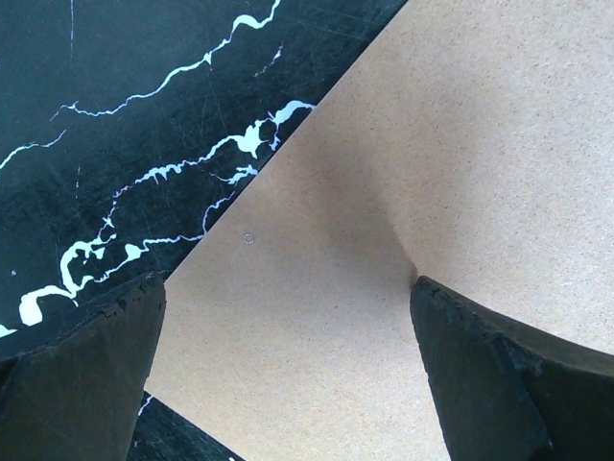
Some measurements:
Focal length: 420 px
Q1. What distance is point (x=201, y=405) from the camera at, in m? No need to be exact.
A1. 0.19

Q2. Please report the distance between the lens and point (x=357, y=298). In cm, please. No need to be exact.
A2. 16

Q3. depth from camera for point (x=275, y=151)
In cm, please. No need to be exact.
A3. 14

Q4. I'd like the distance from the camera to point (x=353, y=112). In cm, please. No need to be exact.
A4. 13

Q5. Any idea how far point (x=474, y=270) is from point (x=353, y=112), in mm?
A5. 70

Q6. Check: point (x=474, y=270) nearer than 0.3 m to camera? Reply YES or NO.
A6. YES

